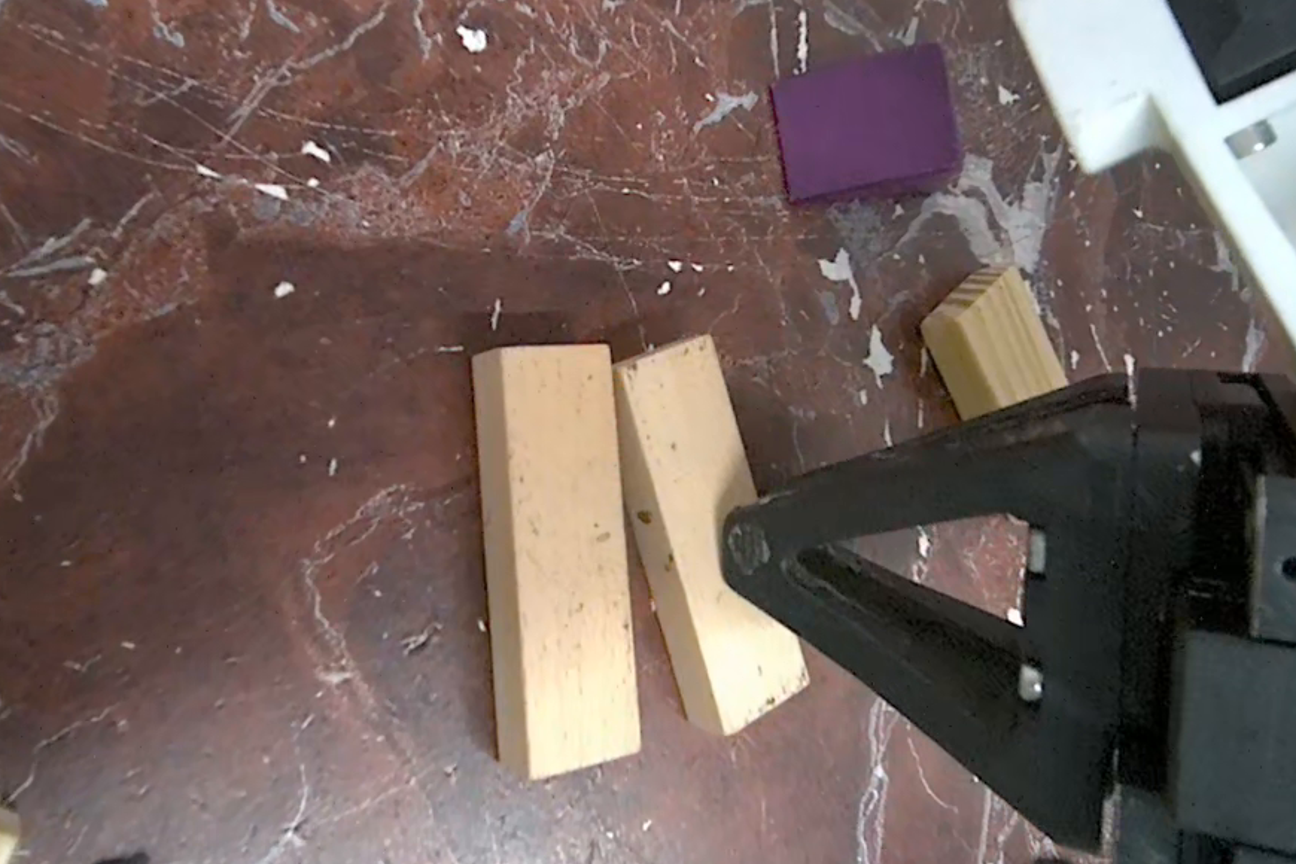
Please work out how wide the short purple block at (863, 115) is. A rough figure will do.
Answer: Maybe 4 centimetres.
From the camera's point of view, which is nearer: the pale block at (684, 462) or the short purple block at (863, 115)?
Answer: It's the pale block.
